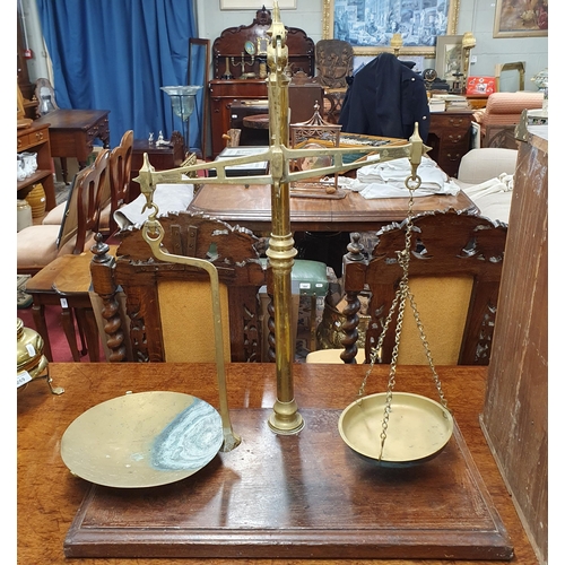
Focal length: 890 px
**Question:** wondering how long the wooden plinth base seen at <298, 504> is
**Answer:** 50.5 centimeters, roughly.

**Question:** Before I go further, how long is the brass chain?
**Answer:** 40.6 centimeters.

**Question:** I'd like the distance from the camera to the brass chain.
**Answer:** The camera is 117.4 centimeters from the brass chain.

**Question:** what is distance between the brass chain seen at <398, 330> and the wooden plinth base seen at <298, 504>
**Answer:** My estimate is 25.9 centimeters.

